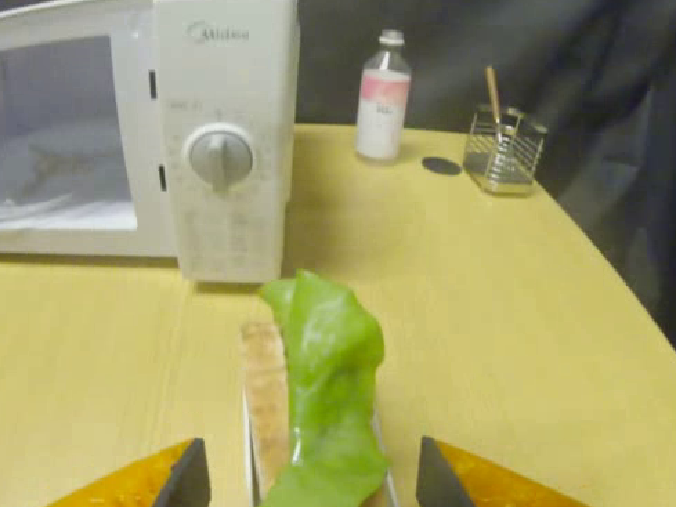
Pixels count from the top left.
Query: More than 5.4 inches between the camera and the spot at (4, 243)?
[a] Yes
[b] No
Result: a
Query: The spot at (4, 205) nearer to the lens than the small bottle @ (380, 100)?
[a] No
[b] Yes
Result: b
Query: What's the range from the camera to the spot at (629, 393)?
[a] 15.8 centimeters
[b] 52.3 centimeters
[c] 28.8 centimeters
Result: c
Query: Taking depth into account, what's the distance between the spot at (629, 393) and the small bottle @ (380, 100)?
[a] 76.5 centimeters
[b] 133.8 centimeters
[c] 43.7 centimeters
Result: c
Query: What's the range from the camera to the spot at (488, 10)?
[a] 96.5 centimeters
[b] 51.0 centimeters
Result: b
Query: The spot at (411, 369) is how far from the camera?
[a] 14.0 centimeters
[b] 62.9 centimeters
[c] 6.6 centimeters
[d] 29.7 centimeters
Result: d
